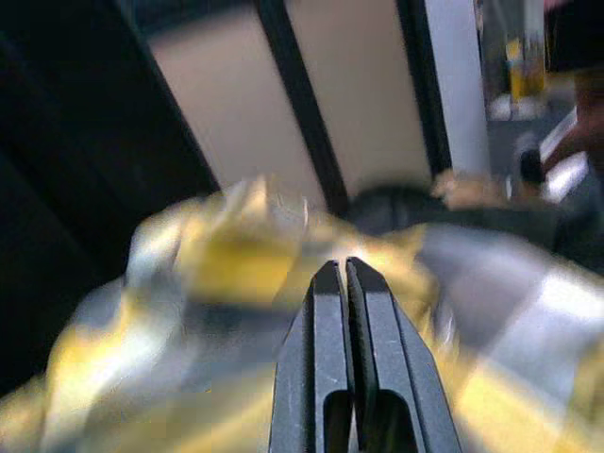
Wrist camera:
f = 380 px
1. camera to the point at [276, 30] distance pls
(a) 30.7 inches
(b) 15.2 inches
(a) 30.7 inches
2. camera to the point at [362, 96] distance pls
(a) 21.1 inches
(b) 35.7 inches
(b) 35.7 inches
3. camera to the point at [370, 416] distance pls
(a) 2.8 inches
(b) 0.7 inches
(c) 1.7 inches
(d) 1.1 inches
(a) 2.8 inches
